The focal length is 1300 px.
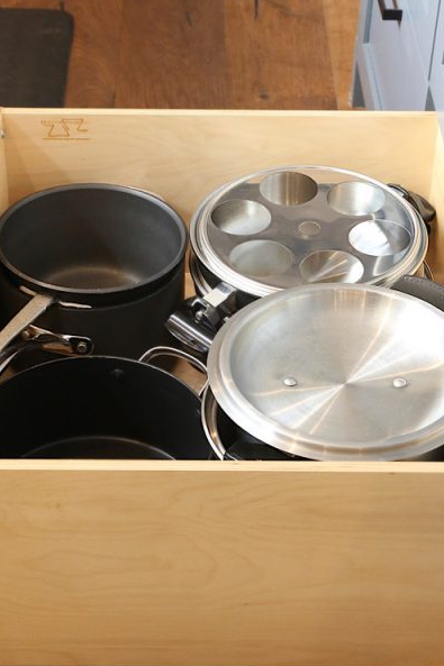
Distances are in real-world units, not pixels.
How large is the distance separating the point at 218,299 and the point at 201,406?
4.9 inches

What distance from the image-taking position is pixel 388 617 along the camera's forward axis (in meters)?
1.07

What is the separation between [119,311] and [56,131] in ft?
0.79

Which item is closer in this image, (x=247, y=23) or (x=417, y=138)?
(x=417, y=138)

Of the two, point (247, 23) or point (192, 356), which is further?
point (247, 23)

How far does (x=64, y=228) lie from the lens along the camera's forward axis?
1364 mm

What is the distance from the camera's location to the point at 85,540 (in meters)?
1.00

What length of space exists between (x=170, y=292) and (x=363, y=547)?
35cm

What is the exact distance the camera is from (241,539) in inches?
39.5

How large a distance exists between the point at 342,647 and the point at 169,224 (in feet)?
1.55

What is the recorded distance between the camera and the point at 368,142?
1358 mm

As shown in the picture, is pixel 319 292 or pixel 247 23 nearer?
pixel 319 292

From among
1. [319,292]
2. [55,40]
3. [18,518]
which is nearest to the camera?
[18,518]

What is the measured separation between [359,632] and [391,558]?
0.29 feet

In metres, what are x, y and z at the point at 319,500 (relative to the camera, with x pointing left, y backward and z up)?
(-0.07, -0.98, -0.13)

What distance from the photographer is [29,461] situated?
964mm

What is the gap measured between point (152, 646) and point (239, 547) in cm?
14

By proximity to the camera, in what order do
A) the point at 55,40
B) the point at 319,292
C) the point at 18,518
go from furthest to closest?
1. the point at 55,40
2. the point at 319,292
3. the point at 18,518

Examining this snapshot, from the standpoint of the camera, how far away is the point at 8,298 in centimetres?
123

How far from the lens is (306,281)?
1.24 metres

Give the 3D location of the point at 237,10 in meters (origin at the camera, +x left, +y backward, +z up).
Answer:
(-0.03, -2.41, 0.61)

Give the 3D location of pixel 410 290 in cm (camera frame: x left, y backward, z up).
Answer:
(-18, -120, 4)

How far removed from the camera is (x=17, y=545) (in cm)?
100
